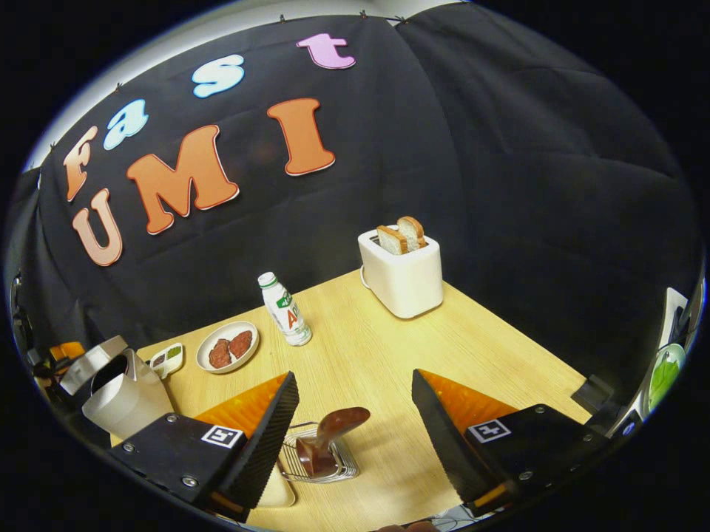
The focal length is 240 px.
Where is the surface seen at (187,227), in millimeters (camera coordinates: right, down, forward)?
(-550, -149, 634)

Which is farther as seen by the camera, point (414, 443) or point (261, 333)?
point (261, 333)

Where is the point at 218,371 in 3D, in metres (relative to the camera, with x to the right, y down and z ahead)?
(-0.324, 0.283, 0.446)

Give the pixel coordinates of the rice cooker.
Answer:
[122, 391]

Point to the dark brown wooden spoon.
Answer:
(329,436)

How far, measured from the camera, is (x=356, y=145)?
28.40 inches

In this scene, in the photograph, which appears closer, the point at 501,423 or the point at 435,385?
the point at 501,423

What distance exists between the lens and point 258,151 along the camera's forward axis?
62.7 centimetres

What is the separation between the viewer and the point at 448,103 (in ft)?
2.14

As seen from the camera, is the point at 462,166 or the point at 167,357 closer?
the point at 167,357

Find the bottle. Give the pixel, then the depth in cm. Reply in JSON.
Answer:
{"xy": [285, 310], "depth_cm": 47.3}

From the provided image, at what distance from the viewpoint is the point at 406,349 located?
0.42 m

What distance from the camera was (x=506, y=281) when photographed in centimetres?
77.6

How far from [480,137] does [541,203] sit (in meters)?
0.33

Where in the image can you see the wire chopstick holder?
(293, 465)

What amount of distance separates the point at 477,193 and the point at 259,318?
0.90 m

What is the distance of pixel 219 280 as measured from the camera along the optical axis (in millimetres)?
742

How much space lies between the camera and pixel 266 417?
3.27 inches

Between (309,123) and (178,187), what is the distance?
0.49 m

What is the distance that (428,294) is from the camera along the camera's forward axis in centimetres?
48.2

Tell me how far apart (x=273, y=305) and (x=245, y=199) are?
436 mm
